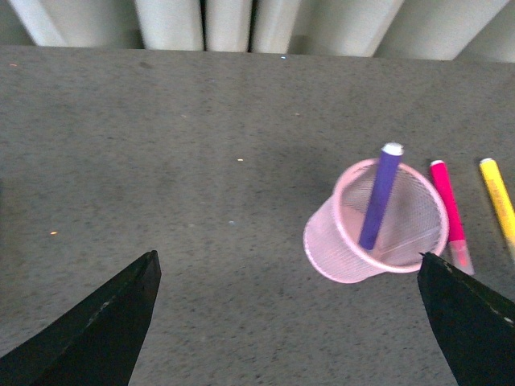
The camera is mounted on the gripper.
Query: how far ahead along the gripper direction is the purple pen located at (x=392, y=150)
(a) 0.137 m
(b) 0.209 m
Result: a
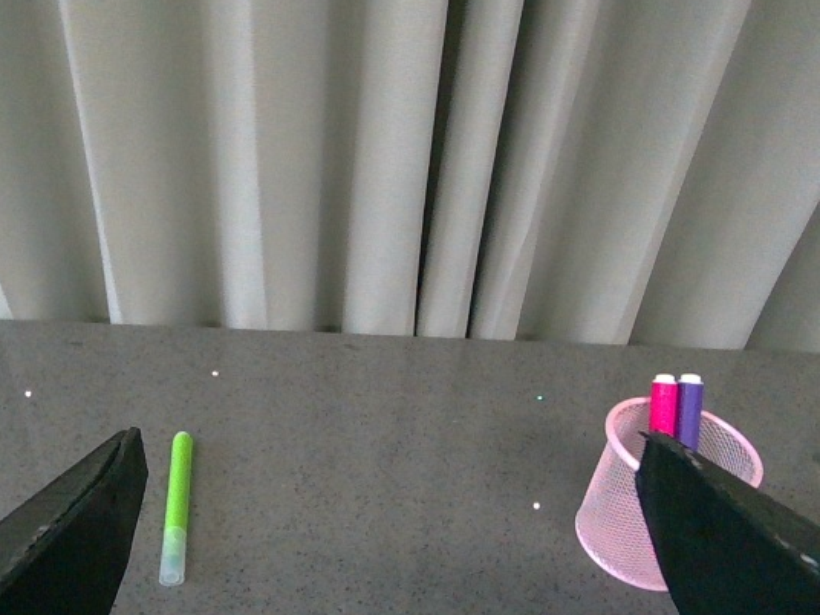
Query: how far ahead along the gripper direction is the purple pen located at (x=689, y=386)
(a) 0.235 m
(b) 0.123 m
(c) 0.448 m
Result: a
